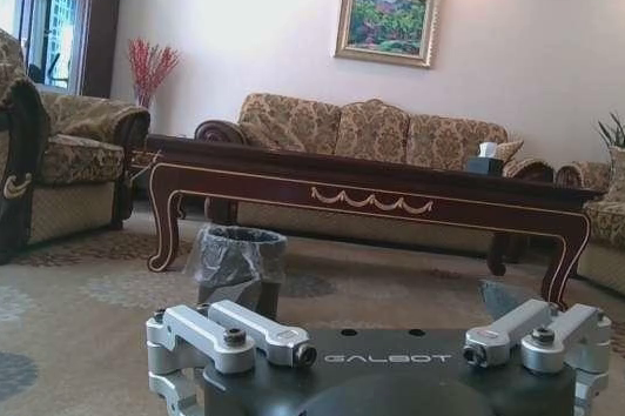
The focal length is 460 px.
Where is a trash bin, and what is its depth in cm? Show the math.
Location: (235, 262)
Opposite edges: (190, 257), (283, 277)
Apparent size = sqrt((283 - 190)^2 + (277 - 257)^2) = 95 px
Real size ≈ 24.9 cm
Distance = focal length * real size / apparent size = 460 * 24.9 / 95 = 120.6 cm
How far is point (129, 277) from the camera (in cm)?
159.7
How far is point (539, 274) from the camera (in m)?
2.57
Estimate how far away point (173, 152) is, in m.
1.70
